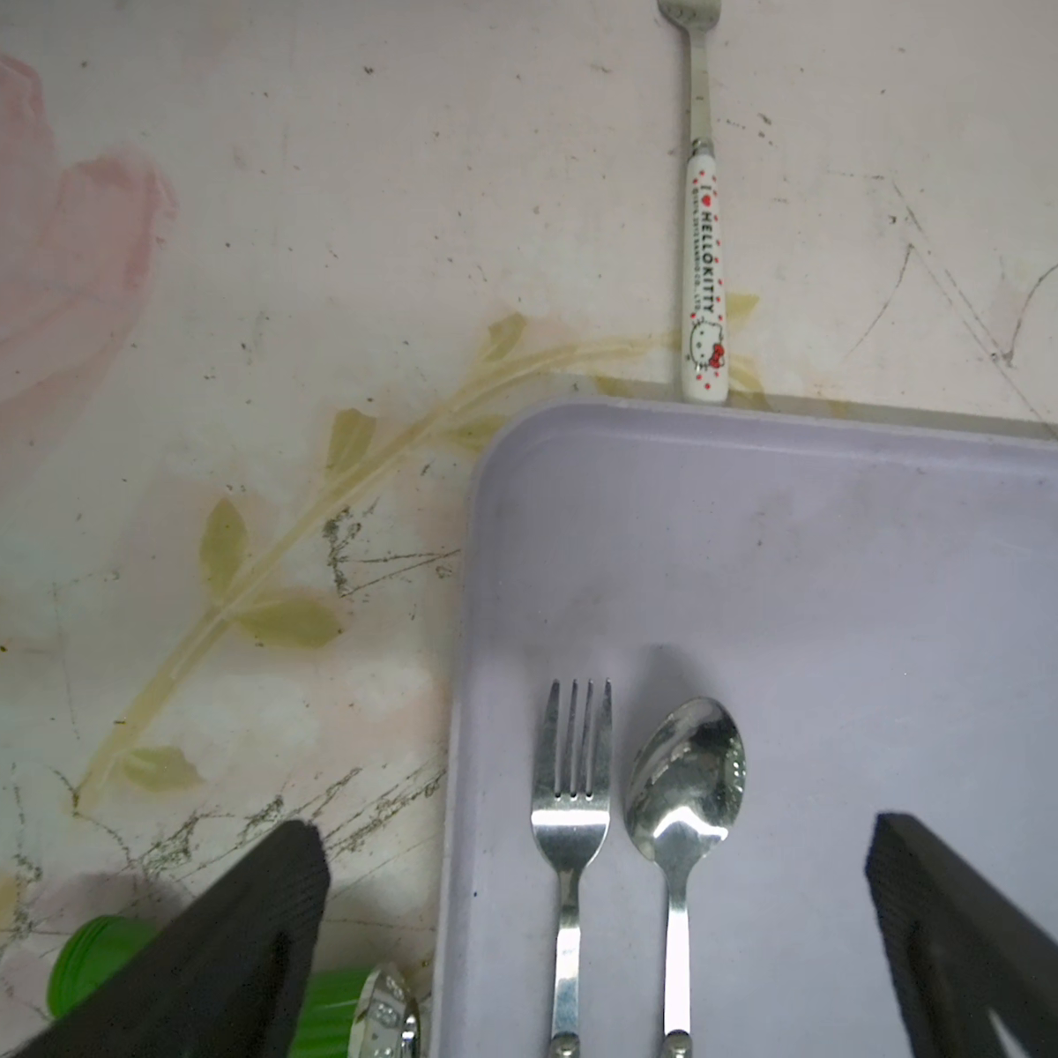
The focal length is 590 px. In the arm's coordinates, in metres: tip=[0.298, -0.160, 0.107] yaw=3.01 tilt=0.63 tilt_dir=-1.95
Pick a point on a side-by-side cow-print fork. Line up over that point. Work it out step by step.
Side-by-side cow-print fork: at (574, 808)
Where the gripper would land: (549, 738)
Error right in the image ≈ 0.008 m
Error up in the image ≈ -0.020 m
Image right, in the arm's axes = (cos(yaw), sin(yaw)) = (cos(3.01), sin(3.01)) = (-0.991, 0.131)
Image up, in the arm's axes = (-sin(yaw), cos(yaw)) = (-0.131, -0.991)
Move = error right · image right + error up · image up = 0.008 · (-0.991, 0.131) + (-0.020) · (-0.131, -0.991) = (-0.005, 0.021) m
Goal = tip + move = (0.298, -0.160) + (-0.005, 0.021) = (0.293, -0.139) m
Distance to move = √((-0.005)² + 0.021²) = 0.022 m
Already lined up (within 0.02 m)? 0.022 ≥ 0.02, so no
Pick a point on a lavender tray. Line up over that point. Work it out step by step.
Lavender tray: at (1042, 686)
Where the gripper would land: (549, 738)
Error right in the image ≈ 0.177 m
Error up in the image ≈ 0.009 m
Image right, in the arm's axes = (cos(yaw), sin(yaw)) = (cos(3.01), sin(3.01)) = (-0.991, 0.131)
Image up, in the arm's axes = (-sin(yaw), cos(yaw)) = (-0.131, -0.991)
Move = error right · image right + error up · image up = 0.177 · (-0.991, 0.131) + 0.009 · (-0.131, -0.991) = (-0.177, 0.014) m
Goal = tip + move = (0.298, -0.160) + (-0.177, 0.014) = (0.121, -0.146) m
Distance to move = √((-0.177)² + 0.014²) = 0.178 m
Already lined up (within 0.02 m)? 0.178 ≥ 0.02, so no
